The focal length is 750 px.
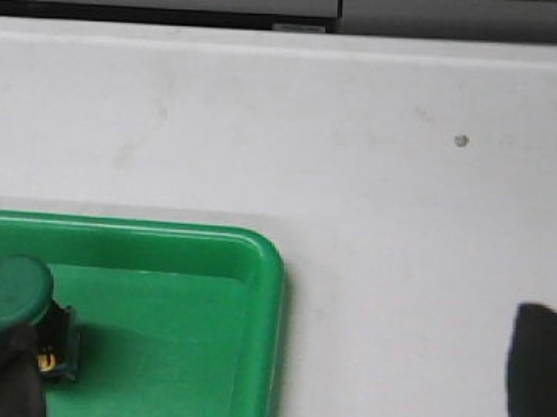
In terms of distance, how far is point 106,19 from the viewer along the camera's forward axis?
1.860 feet

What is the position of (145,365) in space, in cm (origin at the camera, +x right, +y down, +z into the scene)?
(-7.1, 8.3, 40.5)

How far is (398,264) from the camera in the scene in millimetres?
440

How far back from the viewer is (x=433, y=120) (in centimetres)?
49.8

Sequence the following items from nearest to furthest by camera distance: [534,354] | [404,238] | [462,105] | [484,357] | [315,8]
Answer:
1. [534,354]
2. [484,357]
3. [404,238]
4. [462,105]
5. [315,8]

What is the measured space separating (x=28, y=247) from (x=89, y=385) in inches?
3.56

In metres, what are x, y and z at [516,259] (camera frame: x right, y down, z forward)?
(0.136, 0.029, 0.439)

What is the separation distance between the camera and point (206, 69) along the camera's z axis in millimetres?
529

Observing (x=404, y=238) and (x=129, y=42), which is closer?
(x=404, y=238)

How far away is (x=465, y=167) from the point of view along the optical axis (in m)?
0.477

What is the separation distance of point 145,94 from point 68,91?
5.4 cm

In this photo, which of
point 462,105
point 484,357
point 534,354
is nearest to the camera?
point 534,354

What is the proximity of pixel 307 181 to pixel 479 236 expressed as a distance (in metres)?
0.108

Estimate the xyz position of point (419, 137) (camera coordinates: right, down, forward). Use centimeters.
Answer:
(9.2, -4.6, 49.0)

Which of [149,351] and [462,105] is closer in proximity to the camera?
[149,351]

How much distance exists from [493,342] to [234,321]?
14.0 centimetres

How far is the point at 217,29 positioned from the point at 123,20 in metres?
0.075

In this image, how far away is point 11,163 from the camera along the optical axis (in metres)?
0.485

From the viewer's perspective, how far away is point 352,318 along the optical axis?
1.381 ft

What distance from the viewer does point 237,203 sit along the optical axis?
0.463 metres

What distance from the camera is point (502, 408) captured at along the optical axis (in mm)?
393

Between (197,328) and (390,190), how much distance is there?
5.76 inches

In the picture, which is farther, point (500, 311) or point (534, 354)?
point (500, 311)
